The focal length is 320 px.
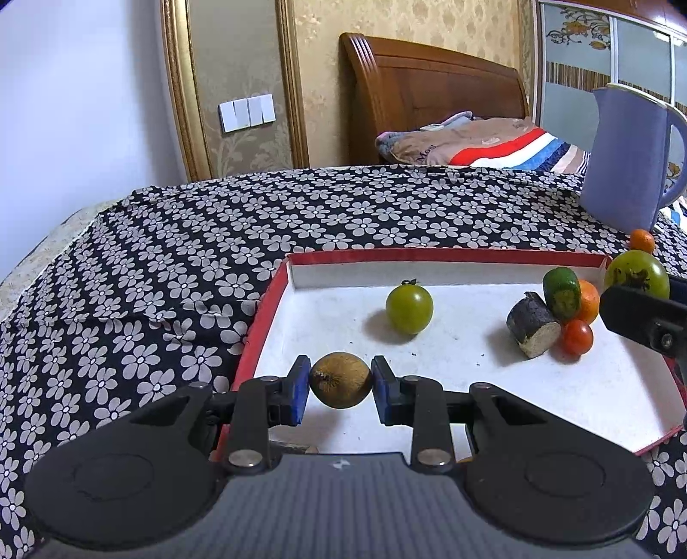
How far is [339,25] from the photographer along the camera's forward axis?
2.950 ft

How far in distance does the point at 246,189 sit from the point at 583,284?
0.484 meters

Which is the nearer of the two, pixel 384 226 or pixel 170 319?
pixel 170 319

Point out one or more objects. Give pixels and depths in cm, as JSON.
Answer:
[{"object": "round brown kiwi", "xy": [340, 379], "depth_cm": 13.7}, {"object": "red-rimmed white cardboard tray", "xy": [447, 256], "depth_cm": 25.5}]

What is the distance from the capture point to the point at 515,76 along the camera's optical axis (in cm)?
178.8

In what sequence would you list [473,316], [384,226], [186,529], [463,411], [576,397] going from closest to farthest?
[186,529]
[463,411]
[576,397]
[473,316]
[384,226]

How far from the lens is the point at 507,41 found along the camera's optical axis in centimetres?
164.1

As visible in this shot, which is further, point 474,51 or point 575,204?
point 474,51

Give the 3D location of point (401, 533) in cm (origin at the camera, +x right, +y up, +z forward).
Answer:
(1.0, -4.0, 4.0)

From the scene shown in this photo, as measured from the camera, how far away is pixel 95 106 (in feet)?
1.886

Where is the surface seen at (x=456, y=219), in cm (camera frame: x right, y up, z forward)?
(14.5, 8.4, 37.8)

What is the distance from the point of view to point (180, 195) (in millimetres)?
505

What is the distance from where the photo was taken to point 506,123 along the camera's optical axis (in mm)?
1402

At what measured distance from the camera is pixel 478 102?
4.820 feet

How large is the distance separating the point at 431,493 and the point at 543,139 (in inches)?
76.08

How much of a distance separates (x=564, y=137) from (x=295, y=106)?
3062 millimetres

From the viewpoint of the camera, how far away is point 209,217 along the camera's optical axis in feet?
1.415

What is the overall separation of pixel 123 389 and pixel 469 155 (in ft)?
3.484
